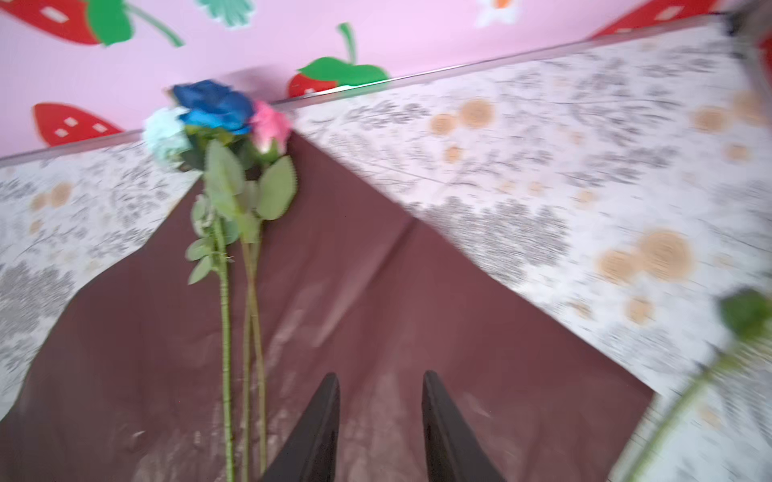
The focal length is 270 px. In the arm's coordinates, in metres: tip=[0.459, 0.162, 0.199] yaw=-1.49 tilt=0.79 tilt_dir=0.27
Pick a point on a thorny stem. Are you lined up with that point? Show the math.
Thorny stem: pixel (223, 300)
Where the gripper would land if lowered straight down: (414, 348)
Error right in the picture ≈ -0.214 m
Error up in the picture ≈ 0.047 m
Picture right, in the arm's axes = (cos(yaw), sin(yaw)) = (cos(-1.49), sin(-1.49)) = (0.081, -0.997)
Picture up, in the arm's axes = (-sin(yaw), cos(yaw)) = (0.997, 0.081)
Move = error right × picture right + error up × picture up = -0.214 × (0.081, -0.997) + 0.047 × (0.997, 0.081) = (0.030, 0.217) m
New position = tip + move = (0.459, 0.162) + (0.030, 0.217) = (0.489, 0.379) m
Distance to move = √(0.030² + 0.217²) = 0.219 m
Lined up (within 0.02 m)? 0.219 ≥ 0.02, so no
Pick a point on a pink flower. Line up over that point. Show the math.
Pink flower: pixel (272, 126)
Where the gripper would land if lowered straight down: (414, 348)
Error right in the picture ≈ -0.152 m
Error up in the picture ≈ 0.229 m
Picture right, in the arm's axes = (cos(yaw), sin(yaw)) = (cos(-1.49), sin(-1.49)) = (0.081, -0.997)
Picture up, in the arm's axes = (-sin(yaw), cos(yaw)) = (0.997, 0.081)
Move = error right × picture right + error up × picture up = -0.152 × (0.081, -0.997) + 0.229 × (0.997, 0.081) = (0.216, 0.170) m
New position = tip + move = (0.459, 0.162) + (0.216, 0.170) = (0.675, 0.332) m
Distance to move = √(0.216² + 0.170²) = 0.275 m
Lined up already (within 0.02 m)? 0.275 ≥ 0.02, so no
